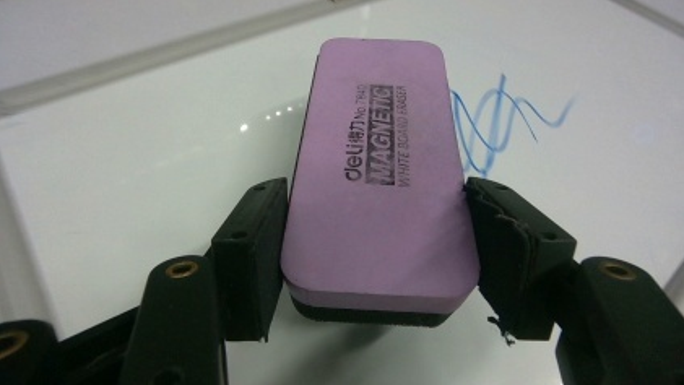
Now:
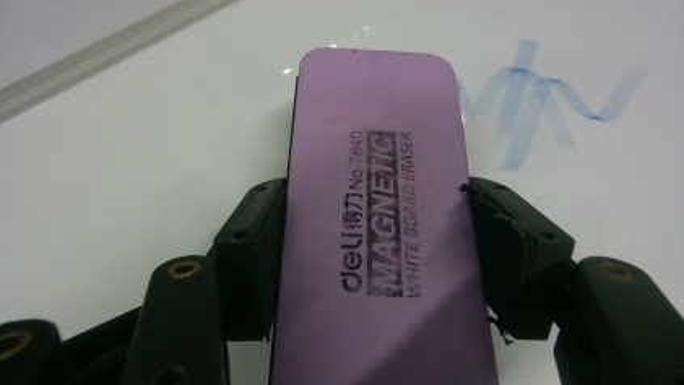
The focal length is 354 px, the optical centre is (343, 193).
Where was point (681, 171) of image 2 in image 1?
[603, 158]
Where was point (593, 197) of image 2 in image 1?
[553, 170]
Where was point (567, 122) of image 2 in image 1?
[531, 125]
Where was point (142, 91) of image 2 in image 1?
[213, 77]
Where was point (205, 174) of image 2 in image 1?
[273, 137]
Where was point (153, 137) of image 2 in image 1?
[226, 109]
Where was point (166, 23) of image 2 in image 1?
[230, 32]
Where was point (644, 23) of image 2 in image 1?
[569, 72]
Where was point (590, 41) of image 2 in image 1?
[539, 78]
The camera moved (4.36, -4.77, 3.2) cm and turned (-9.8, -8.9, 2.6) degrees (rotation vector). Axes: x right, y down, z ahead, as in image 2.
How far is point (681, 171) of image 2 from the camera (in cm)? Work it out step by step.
Same point in image 1: (603, 158)
Lens distortion: small
Without the rotation = (603, 158) rotated by (9.8, 8.9, -2.6) degrees = (709, 69)
Shift in y = 69 - 171 = -102 px
Pixels from centre = 69 - 193 = -124 px
Depth = (focal length * move down - pixels from centre * move ahead) / shift = (354 * (-4.77) - (-124) * 3.2) / (-102) = (-1688.58 - (-396.8)) / (-102) = -1291.78 / (-102) = 12.7 cm
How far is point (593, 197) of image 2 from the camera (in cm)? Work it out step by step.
Same point in image 1: (553, 170)
Lens distortion: small
Without the rotation = (553, 170) rotated by (9.8, 8.9, -2.6) degrees = (641, 89)
Shift in y = 89 - 197 = -108 px
Pixels from centre = 89 - 193 = -104 px
Depth = (focal length * move down - pixels from centre * move ahead) / shift = (354 * (-4.77) - (-104) * 3.2) / (-108) = (-1688.58 - (-332.8)) / (-108) = -1355.78 / (-108) = 12.6 cm
